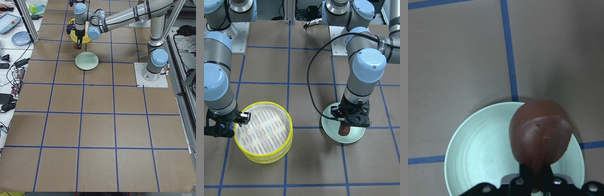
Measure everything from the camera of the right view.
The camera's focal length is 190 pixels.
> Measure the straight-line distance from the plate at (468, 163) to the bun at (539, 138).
208mm.
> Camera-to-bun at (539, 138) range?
123mm.
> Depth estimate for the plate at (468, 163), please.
299mm.
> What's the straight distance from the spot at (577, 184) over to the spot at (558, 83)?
148mm.
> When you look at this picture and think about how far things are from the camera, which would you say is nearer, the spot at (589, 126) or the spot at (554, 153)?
The spot at (554, 153).
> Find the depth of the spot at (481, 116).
279mm.
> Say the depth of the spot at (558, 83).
279mm.
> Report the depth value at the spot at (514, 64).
284mm.
